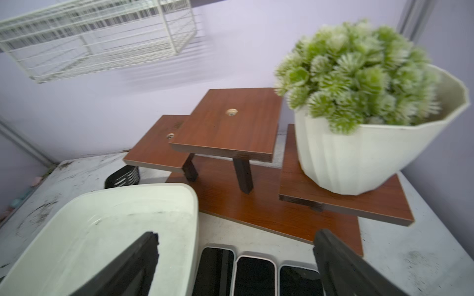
<question>need to line up on the smaller phone near (x=213, y=282), how much each way
a) right by 41 millimetres, down by 264 millimetres
b) left by 41 millimetres, up by 264 millimetres
c) left by 41 millimetres, down by 264 millimetres
d) right by 41 millimetres, up by 264 millimetres</question>
<answer>c</answer>
